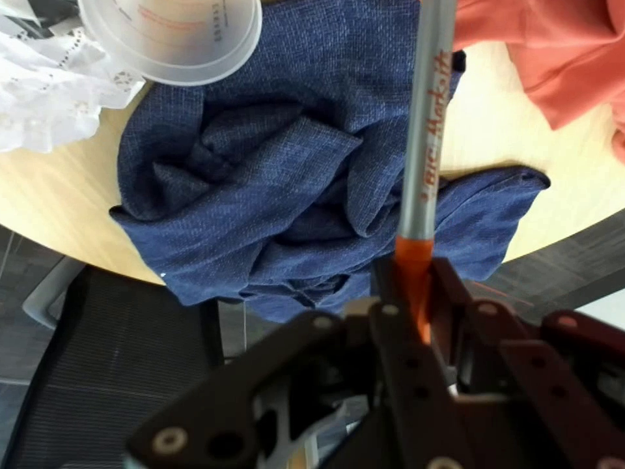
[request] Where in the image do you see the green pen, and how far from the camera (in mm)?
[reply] The camera can't see the green pen from here.
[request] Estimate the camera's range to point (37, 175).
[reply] 508 millimeters.
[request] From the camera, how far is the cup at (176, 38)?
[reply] 299 millimeters.
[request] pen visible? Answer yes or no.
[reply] Yes.
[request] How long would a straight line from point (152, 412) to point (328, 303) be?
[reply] 636 millimeters.
